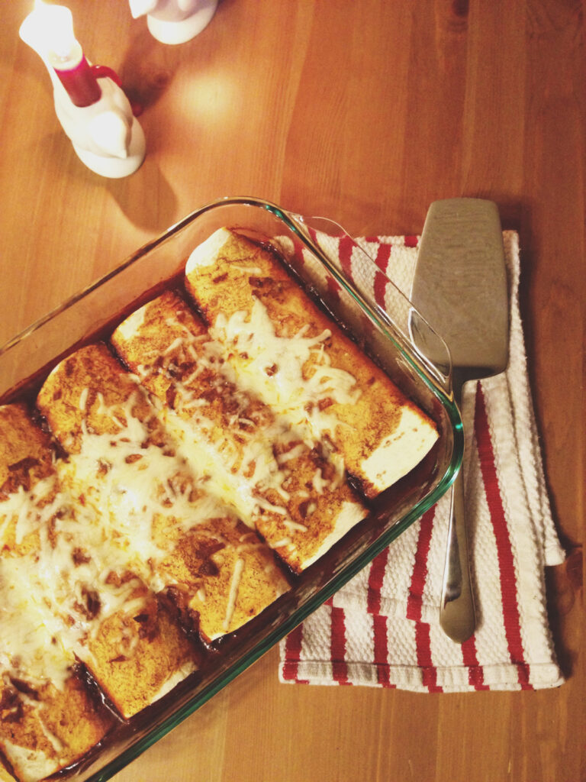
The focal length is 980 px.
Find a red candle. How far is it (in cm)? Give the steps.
Position in the image: (79, 82)
Edges: (53, 63), (94, 102)
Size in pixels = sqrt((94 - 53)^2 + (102 - 63)^2) = 57 px
True size: about 3.4 cm
Distance from the camera = focal length * true size / size in pixels = 980 * 3.4 / 57 = 58.5 cm
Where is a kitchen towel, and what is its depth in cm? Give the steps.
Position in the image: (413, 562)
Edges: (432, 690), (507, 231)
Size in pixels = sqrt((507 - 432)^2 + (690 - 231)^2) = 465 px
True size: about 27.3 cm
Distance from the camera = focal length * true size / size in pixels = 980 * 27.3 / 465 = 57.5 cm
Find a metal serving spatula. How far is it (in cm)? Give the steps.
Position in the image: (470, 345)
Edges: (461, 642), (464, 198)
Size in pixels = sqrt((464 - 461)^2 + (642 - 198)^2) = 444 px
True size: about 26.6 cm
Distance from the camera = focal length * true size / size in pixels = 980 * 26.6 / 444 = 58.7 cm
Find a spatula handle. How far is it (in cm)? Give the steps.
Position in the image: (457, 573)
Edges: (457, 642), (460, 470)
Size in pixels = sqrt((460 - 457)^2 + (642 - 470)^2) = 172 px
True size: about 9.9 cm
Distance from the camera = focal length * true size / size in pixels = 980 * 9.9 / 172 = 56.4 cm
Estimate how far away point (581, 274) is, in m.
0.61
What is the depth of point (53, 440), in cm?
57.8
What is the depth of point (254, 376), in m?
0.57
